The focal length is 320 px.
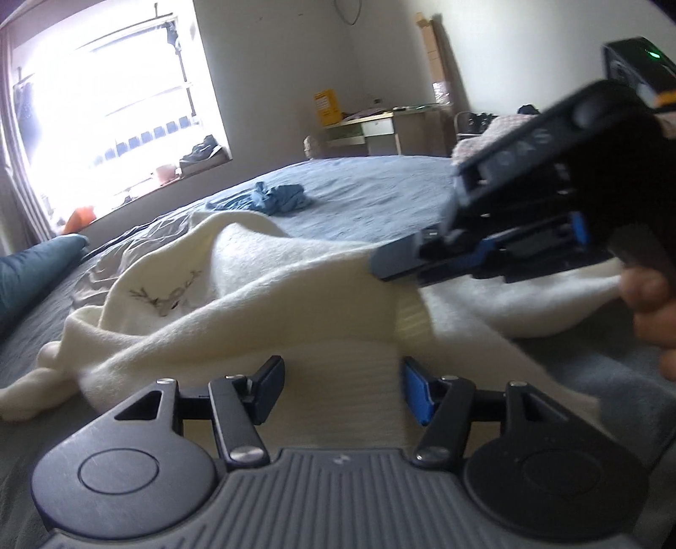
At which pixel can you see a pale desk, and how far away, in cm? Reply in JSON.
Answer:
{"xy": [380, 129], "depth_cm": 170.4}

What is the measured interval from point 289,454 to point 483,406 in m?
0.061

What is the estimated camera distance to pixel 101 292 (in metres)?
0.457

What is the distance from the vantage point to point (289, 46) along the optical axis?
1.830 metres

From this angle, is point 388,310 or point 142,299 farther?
point 142,299

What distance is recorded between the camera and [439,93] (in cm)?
161.6

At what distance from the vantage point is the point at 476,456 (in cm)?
5.7

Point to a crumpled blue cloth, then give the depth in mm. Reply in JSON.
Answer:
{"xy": [276, 198], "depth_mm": 659}

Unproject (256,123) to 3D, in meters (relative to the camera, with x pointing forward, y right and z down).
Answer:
(1.956, -0.600, -1.185)

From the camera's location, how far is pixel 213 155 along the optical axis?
2.010 metres

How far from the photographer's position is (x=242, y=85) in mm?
1807

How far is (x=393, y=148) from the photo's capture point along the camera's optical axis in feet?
5.593

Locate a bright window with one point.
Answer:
[105, 105]

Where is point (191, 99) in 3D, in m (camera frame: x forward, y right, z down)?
(2.228, -1.356, -1.727)

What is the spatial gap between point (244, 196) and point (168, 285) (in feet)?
1.716

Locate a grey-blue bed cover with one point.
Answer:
(380, 184)

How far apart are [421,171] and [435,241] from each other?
0.645 meters

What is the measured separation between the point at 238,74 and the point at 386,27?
112.2 cm

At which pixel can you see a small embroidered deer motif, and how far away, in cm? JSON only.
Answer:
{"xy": [167, 295], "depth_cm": 34.1}

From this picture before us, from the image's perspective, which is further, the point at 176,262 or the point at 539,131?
the point at 176,262

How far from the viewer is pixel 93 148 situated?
1885mm

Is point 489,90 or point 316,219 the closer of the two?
point 316,219
